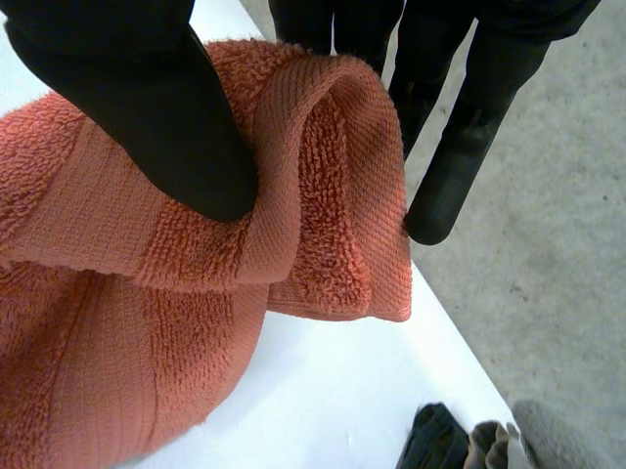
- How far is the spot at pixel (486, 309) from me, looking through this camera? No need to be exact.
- Somewhere near 582 mm.
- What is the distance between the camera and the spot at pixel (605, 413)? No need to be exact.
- Somewhere near 529 mm.
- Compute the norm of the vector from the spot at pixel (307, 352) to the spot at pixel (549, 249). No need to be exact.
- Around 406 mm, point to point.
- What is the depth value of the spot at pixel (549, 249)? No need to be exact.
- About 530 mm from the camera.
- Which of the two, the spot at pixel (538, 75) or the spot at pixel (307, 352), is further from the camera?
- The spot at pixel (538, 75) is further.
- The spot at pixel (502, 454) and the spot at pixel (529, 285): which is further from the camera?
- The spot at pixel (529, 285) is the more distant one.
